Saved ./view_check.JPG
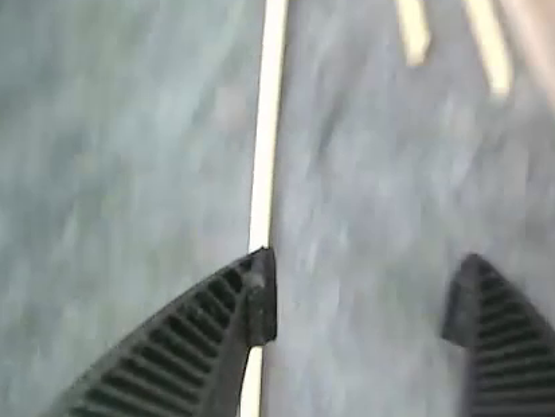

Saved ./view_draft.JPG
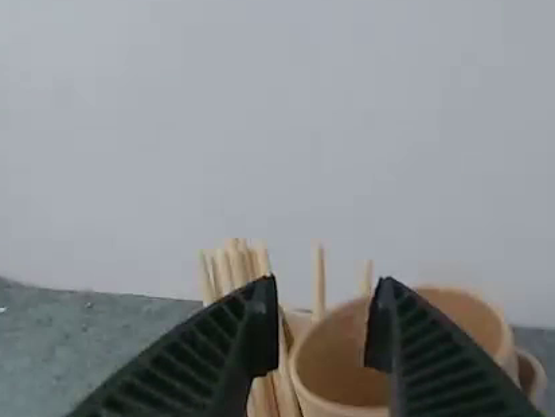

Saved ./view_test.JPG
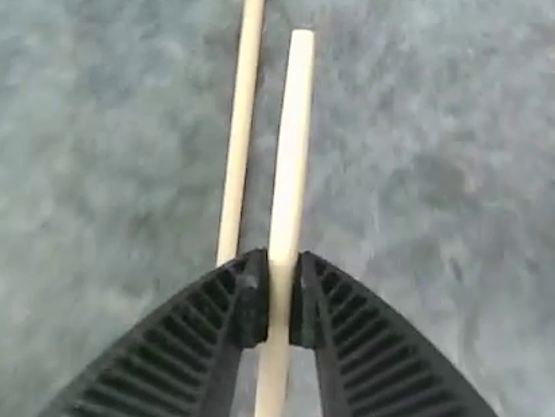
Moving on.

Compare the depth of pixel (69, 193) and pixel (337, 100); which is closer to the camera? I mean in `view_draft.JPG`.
Pixel (337, 100).
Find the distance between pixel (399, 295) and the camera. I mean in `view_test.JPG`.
19.4cm.
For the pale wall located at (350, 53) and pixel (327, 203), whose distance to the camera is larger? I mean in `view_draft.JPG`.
Pixel (327, 203).
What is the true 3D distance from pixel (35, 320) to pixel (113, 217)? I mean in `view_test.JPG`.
4.4cm.
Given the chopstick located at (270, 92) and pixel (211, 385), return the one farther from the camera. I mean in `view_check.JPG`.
The chopstick located at (270, 92).
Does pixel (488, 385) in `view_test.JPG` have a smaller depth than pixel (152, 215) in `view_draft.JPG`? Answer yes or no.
Yes.
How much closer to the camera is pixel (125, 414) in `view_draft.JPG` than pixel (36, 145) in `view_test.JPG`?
11.0cm.
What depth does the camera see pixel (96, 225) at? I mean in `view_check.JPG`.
18.9cm.
